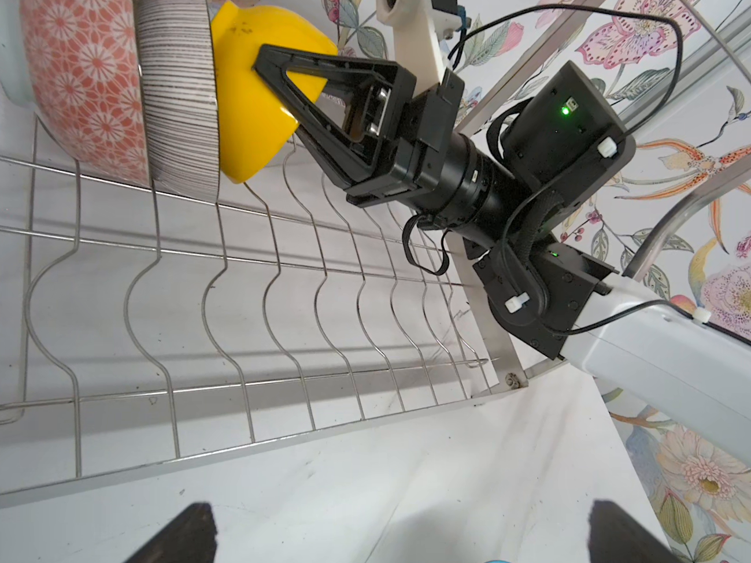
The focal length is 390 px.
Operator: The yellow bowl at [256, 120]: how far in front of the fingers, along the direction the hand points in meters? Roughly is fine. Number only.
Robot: 0.18
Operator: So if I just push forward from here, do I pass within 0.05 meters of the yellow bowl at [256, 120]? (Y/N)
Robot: N.
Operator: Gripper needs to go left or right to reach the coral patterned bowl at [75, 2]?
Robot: left
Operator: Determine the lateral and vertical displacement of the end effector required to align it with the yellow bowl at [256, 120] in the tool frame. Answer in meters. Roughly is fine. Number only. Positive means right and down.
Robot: [-0.08, -0.08]
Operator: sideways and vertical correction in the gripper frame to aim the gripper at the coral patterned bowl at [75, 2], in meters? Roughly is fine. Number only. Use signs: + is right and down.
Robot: [-0.14, -0.12]
